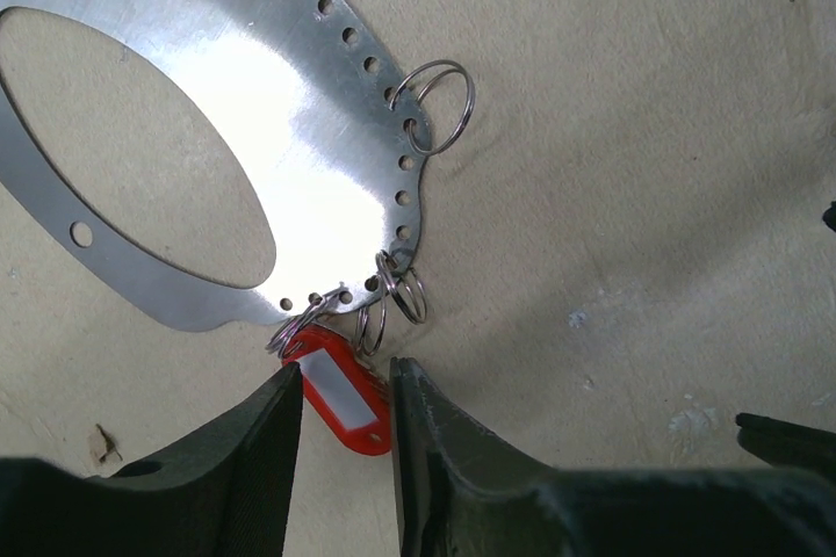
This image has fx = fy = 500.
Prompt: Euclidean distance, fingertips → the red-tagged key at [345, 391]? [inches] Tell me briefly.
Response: The distance from the fingertips to the red-tagged key at [345, 391] is 0.4 in.

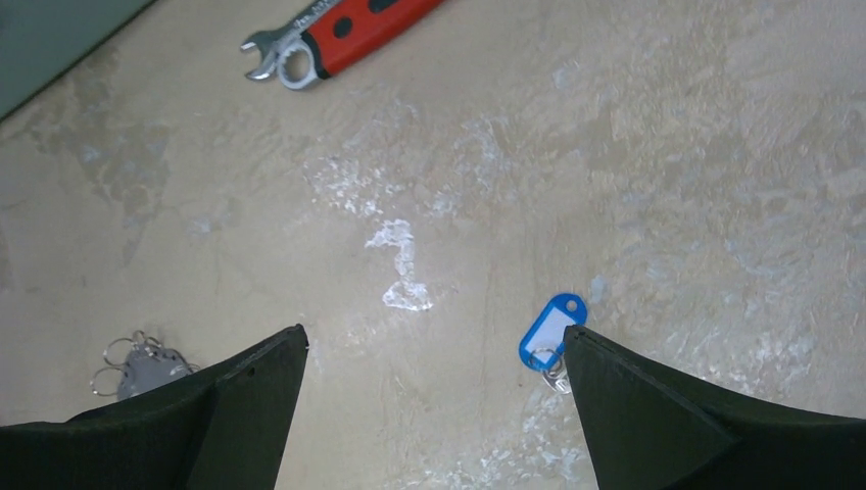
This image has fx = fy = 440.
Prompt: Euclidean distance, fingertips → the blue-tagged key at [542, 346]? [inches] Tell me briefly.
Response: The distance from the fingertips to the blue-tagged key at [542, 346] is 4.7 in.

